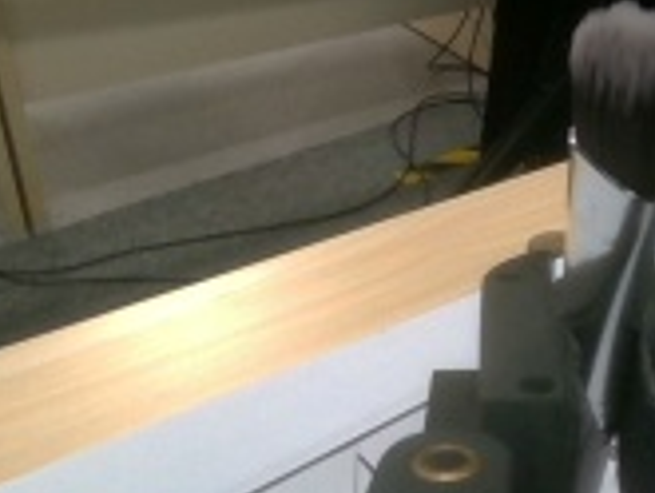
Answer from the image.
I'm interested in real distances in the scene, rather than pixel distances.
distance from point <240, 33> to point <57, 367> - 1.25 meters
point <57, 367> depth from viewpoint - 0.44 meters
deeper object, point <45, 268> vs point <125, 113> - point <125, 113>
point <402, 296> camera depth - 0.49 meters
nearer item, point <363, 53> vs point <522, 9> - point <522, 9>
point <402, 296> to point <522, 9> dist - 1.06 meters
